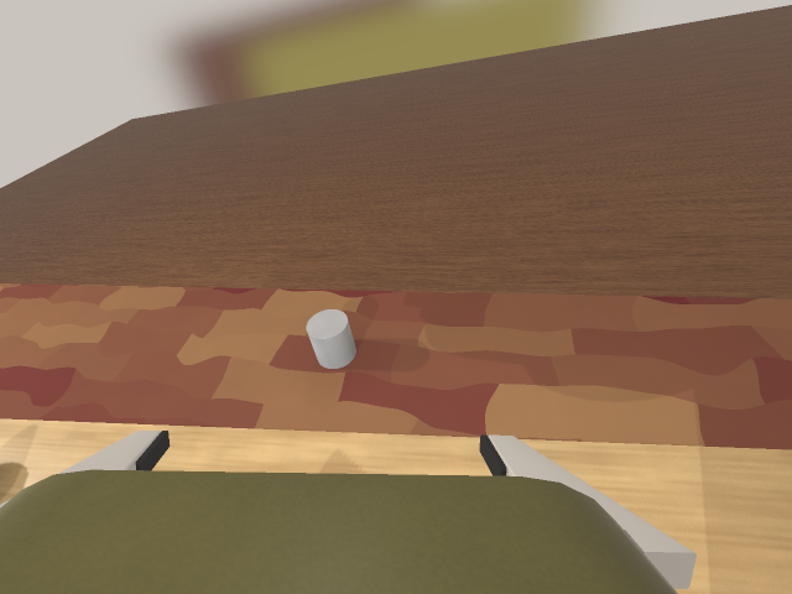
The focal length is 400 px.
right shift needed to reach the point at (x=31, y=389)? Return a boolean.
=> False
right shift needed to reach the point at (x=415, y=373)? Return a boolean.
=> True
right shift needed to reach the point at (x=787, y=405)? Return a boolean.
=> True
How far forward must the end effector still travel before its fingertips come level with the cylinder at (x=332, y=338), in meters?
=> The cylinder at (x=332, y=338): 0.162 meters.
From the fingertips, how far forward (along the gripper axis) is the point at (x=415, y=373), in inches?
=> That'd be 6.2 inches.
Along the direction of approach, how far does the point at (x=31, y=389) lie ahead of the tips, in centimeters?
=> Estimated 22.1 centimeters.
